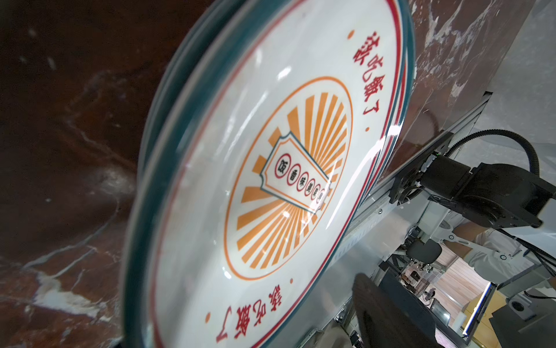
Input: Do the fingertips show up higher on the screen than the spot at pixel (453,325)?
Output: yes
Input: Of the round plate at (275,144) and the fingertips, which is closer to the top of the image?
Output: the round plate at (275,144)
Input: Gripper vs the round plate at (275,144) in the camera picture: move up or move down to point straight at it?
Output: up
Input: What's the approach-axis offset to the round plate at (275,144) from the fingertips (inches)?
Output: 1.1 inches
